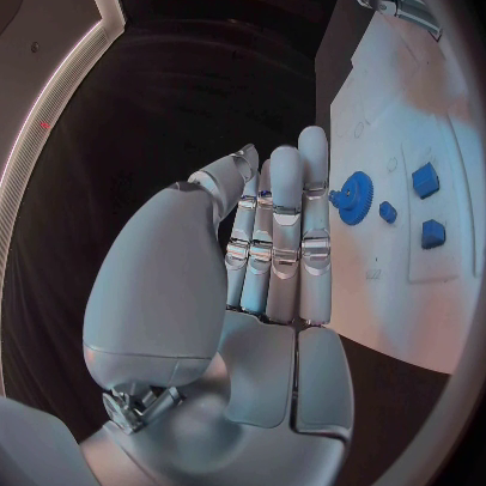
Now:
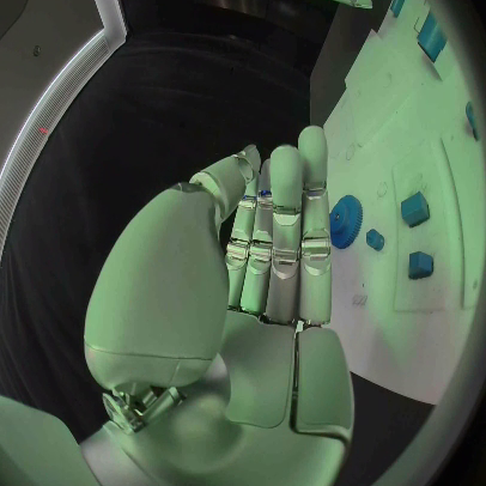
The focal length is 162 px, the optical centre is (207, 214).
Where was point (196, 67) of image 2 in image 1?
[198, 52]
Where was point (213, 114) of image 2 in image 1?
[217, 98]
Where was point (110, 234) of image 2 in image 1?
[116, 223]
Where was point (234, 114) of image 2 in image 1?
[237, 97]
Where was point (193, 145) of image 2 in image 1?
[197, 130]
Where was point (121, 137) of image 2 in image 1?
[124, 126]
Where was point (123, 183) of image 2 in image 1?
[128, 172]
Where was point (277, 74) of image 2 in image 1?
[280, 57]
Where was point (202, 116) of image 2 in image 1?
[206, 101]
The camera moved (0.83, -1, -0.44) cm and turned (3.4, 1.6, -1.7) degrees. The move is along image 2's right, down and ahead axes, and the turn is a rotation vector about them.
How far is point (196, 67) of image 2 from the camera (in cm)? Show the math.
Same point in image 1: (198, 52)
Lens distortion: too large to triangulate
Estimated depth ~ 82.2 cm
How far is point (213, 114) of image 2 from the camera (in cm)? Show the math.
Same point in image 1: (217, 98)
Lens distortion: too large to triangulate
Estimated depth ~ 71.8 cm
